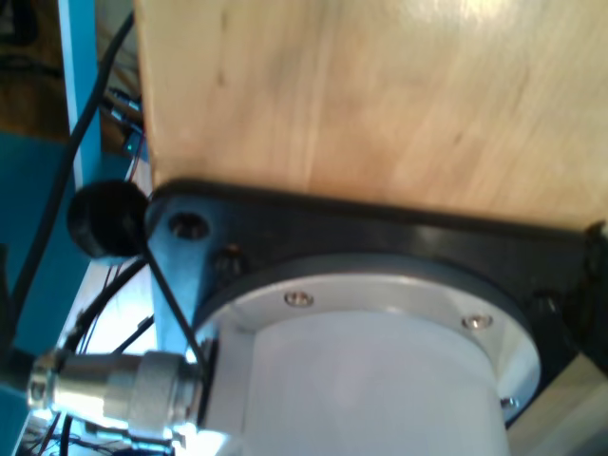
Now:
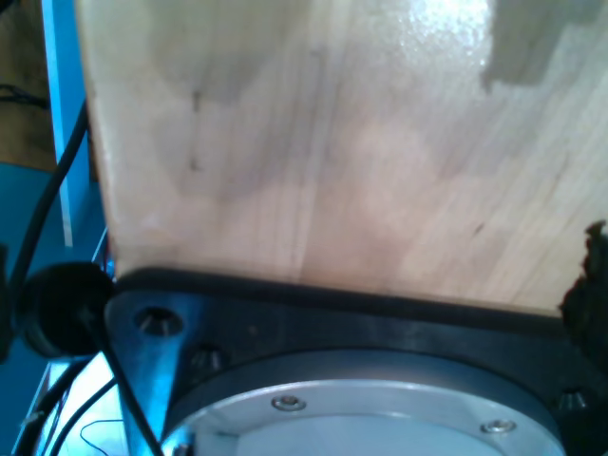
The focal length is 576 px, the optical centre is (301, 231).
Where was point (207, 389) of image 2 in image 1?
[229, 285]
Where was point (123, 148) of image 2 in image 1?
[163, 66]
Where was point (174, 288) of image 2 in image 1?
[202, 194]
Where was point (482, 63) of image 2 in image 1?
out of view
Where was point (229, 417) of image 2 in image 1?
[248, 313]
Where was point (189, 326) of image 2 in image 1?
[215, 231]
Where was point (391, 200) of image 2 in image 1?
[385, 113]
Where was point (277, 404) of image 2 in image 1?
[289, 300]
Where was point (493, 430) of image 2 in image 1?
[473, 325]
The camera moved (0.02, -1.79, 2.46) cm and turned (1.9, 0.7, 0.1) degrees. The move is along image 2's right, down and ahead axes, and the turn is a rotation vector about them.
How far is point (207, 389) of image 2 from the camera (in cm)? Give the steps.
In image 1: (229, 285)
Lens distortion: small
Corrected for the turn = (229, 285) rotated by (-1.9, -0.7, -0.1) degrees = (222, 305)
Disparity in y = 305 - 389 = -84 px
Pixels from centre = 305 - 231 = 74 px
Depth = (focal length × move down - pixels from centre × move ahead) / disparity = (576 × (-1.79) - 74 × 2.46) / (-84) = (-1031.04 - 182.04) / (-84) = -1213.08 / (-84) = 14.4 cm
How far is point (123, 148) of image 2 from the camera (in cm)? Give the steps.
In image 1: (163, 66)
Lens distortion: small
Corrected for the turn = (163, 66) rotated by (-1.9, -0.7, -0.1) degrees = (157, 86)
Disparity in y = 86 - 148 = -62 px
Pixels from centre = 86 - 231 = -145 px
Depth = (focal length × move down - pixels from centre × move ahead) / disparity = (576 × (-1.79) - (-145) × 2.46) / (-62) = (-1031.04 - (-356.7)) / (-62) = -674.34 / (-62) = 10.9 cm
